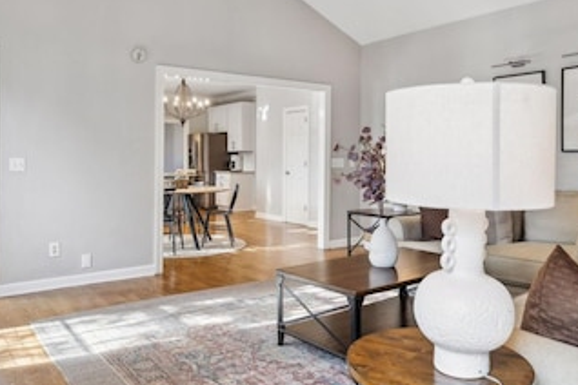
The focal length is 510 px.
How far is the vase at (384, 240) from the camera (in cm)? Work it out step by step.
Edge pixels: (380, 219), (384, 269)
True size ≈ 32.0 cm
Apparent size = √((384 − 380)² + (269 − 219)²) = 50 px
Distance = focal length × true size / apparent size = 510 × 32.0 / 50 = 326.4 cm
